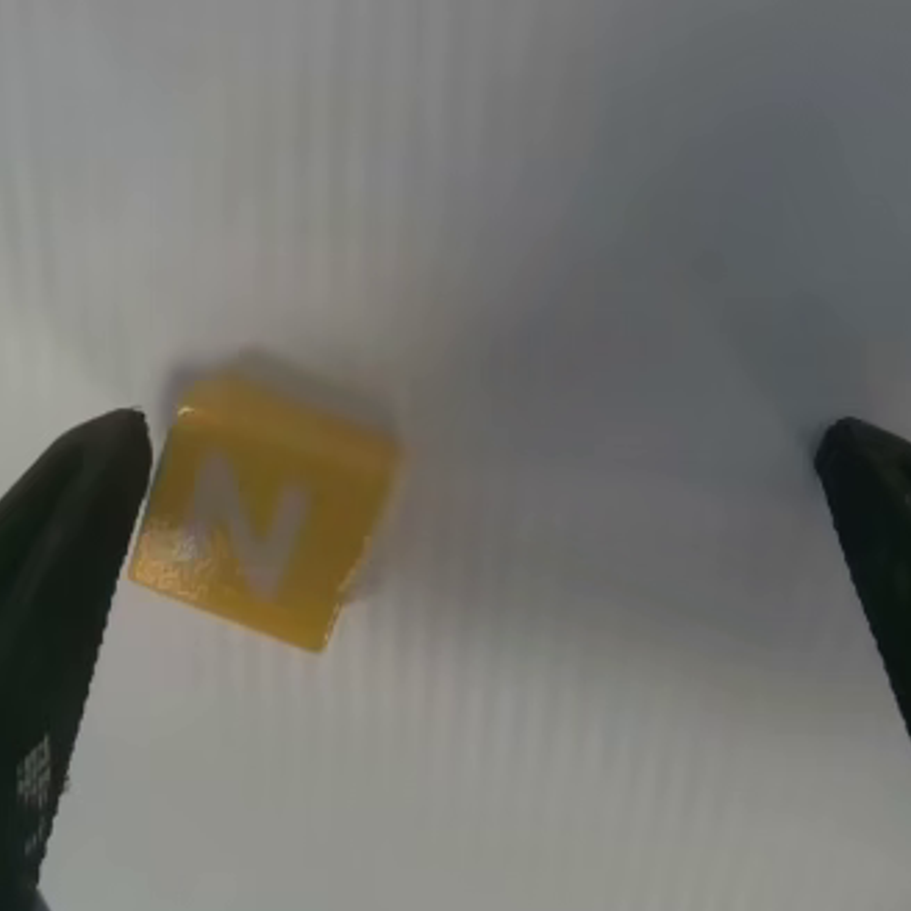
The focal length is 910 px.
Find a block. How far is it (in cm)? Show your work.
Location: (270, 490)
Edge pixels: (218, 615), (302, 403)
Span in pixels = √((302 − 218)² + (615 − 403)²) = 228 px
Actual span ≈ 3.1 cm
Distance from the camera = focal length × actual span / span in pixels = 910 × 3.1 / 228 = 12.4 cm
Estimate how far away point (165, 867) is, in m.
0.16
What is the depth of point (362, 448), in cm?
12.2
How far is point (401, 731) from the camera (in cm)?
14.9
